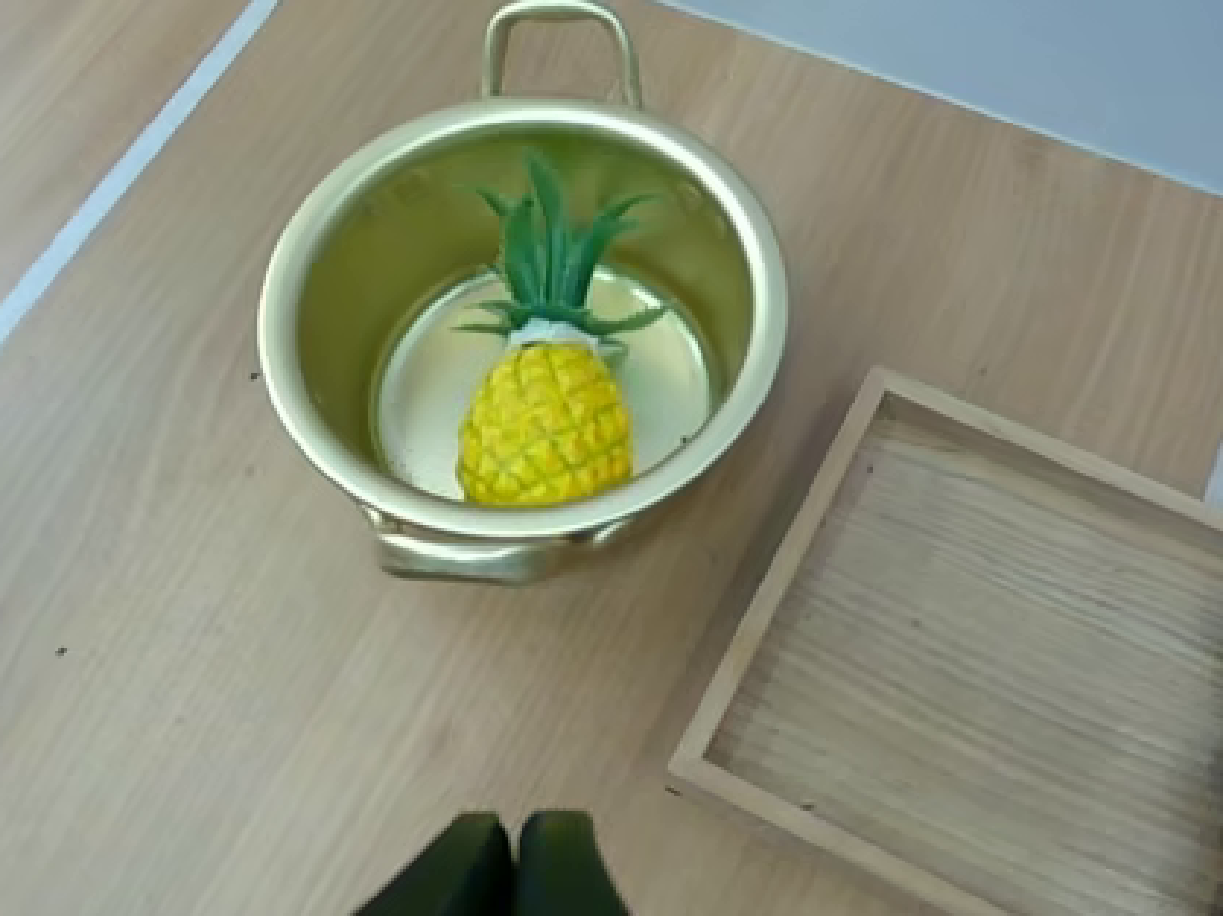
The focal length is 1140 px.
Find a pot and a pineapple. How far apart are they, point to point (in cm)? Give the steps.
Pot: pixel (377, 278), depth ≈ 40.1 cm
Pineapple: pixel (544, 439), depth ≈ 34.8 cm
Difference across the image ≈ 8.9 cm
Depth difference = 40.1 - 34.8 = 5.3 cm
Total distance = sqrt(difference across the image^2 + depth difference^2) = sqrt(8.9^2 + 5.3^2) = 10.4 cm
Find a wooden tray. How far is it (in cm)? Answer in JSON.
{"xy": [973, 695], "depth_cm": 36.7}
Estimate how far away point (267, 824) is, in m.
0.366
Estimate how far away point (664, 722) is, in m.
0.376
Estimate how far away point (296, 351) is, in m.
0.355
